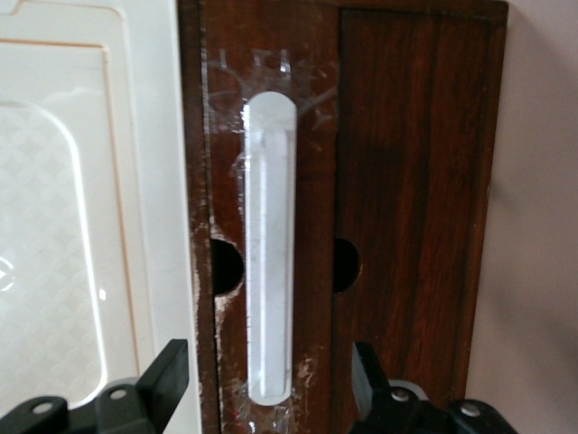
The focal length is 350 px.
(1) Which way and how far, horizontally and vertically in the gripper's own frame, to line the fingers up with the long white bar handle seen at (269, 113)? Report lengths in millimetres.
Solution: left 1 millimetre, then up 108 millimetres
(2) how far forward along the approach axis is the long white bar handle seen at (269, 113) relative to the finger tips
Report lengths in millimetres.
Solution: 62 millimetres
